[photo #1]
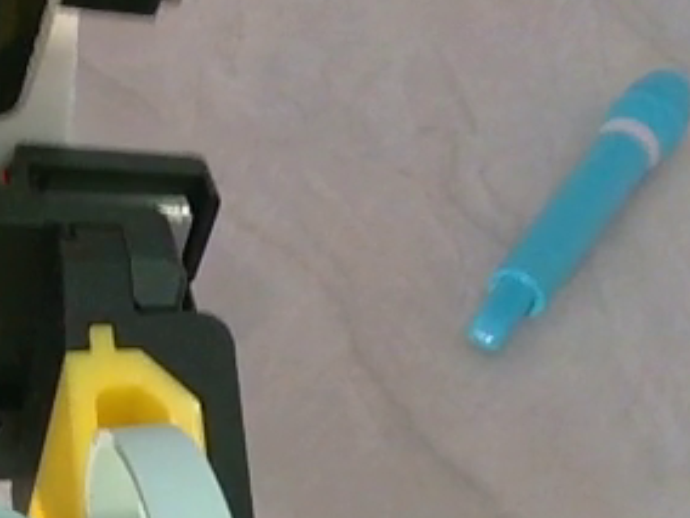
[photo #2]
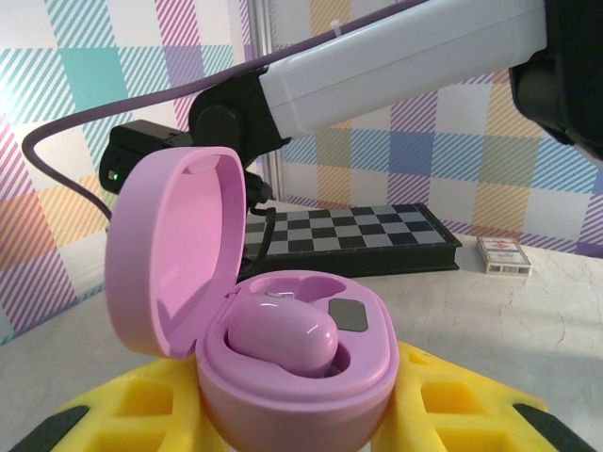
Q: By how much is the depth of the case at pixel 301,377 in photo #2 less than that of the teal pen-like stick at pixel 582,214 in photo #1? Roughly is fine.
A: 45 cm.
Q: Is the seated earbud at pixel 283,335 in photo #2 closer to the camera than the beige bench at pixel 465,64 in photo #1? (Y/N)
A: Y.
